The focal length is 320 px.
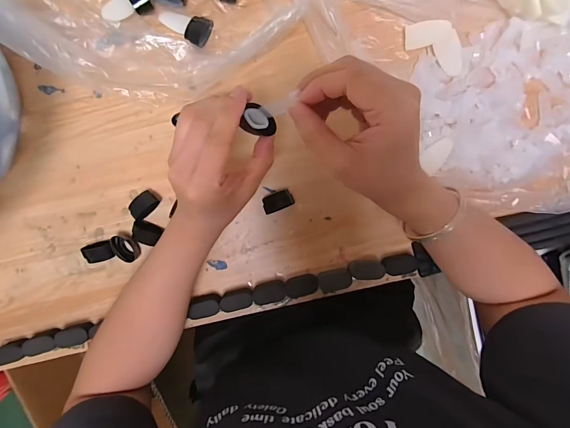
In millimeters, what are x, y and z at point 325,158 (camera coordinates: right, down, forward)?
(27, -38, 216)

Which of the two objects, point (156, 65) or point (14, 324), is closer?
point (156, 65)

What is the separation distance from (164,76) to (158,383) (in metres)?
0.47

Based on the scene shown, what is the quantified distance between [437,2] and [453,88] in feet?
0.29

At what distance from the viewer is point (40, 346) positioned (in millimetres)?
360

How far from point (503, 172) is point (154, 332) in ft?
1.31

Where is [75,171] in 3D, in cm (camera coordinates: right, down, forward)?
(-23.6, -4.9, 35.0)

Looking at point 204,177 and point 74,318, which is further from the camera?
point 74,318

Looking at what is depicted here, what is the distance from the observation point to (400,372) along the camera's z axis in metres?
0.28

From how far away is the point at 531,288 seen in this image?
311 mm

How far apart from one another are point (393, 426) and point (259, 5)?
0.40 meters

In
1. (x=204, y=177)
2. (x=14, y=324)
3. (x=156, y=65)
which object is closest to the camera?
(x=204, y=177)

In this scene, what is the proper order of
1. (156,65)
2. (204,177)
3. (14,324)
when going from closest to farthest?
(204,177) → (156,65) → (14,324)

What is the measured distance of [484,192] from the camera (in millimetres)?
350

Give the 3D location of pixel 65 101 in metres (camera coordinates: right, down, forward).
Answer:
(-0.246, -0.126, 0.344)

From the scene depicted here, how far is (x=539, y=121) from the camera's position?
0.36m

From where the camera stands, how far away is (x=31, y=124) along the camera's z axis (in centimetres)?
34.6

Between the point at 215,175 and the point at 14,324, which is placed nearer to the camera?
the point at 215,175

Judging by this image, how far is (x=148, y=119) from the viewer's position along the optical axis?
0.35 meters

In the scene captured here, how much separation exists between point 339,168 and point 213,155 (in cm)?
9.0

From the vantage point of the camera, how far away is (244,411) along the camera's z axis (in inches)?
11.78

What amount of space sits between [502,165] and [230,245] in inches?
12.41

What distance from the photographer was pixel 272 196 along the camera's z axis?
0.35 m
